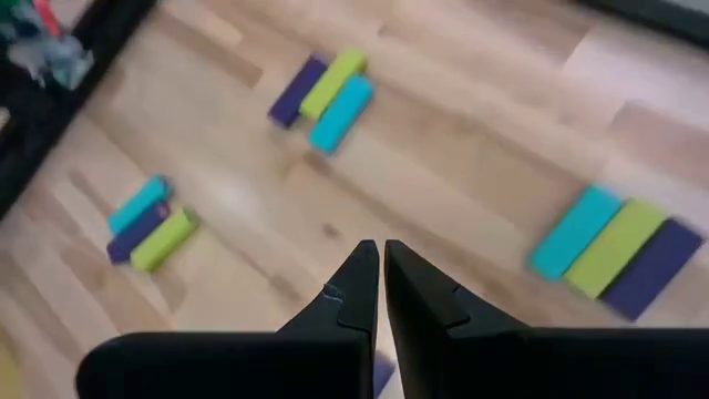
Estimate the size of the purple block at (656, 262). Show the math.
Real span ≈ 7.2 cm
Edges: (616, 310), (686, 229)
Apparent span = sqrt((686 - 616)^2 + (310 - 229)^2) = 107 px
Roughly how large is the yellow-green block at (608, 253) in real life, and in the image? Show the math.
Real span ≈ 7.7 cm
Edges: (578, 288), (651, 205)
Apparent span = sqrt((651 - 578)^2 + (288 - 205)^2) = 111 px
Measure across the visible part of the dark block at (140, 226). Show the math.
Real span ≈ 8.3 cm
Edges: (111, 261), (163, 201)
Apparent span = sqrt((163 - 111)^2 + (261 - 201)^2) = 79 px
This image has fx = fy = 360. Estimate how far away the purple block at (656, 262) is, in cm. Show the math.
Distance = focal length * real span / apparent span = 360 * 7.2 / 107 = 24.2 cm
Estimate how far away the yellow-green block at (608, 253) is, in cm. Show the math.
Distance = focal length * real span / apparent span = 360 * 7.7 / 111 = 25.0 cm
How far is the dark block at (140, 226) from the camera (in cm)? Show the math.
Distance = focal length * real span / apparent span = 360 * 8.3 / 79 = 37.8 cm
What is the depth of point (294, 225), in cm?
33.7
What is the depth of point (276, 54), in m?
0.383
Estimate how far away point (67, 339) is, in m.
0.385
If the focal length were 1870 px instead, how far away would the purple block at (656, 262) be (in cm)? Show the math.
Distance = focal length * real span / apparent span = 1870 * 7.2 / 107 = 125.8 cm
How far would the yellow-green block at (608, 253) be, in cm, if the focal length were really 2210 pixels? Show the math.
Distance = focal length * real span / apparent span = 2210 * 7.7 / 111 = 153.3 cm
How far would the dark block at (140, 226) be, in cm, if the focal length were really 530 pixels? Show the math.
Distance = focal length * real span / apparent span = 530 * 8.3 / 79 = 55.7 cm
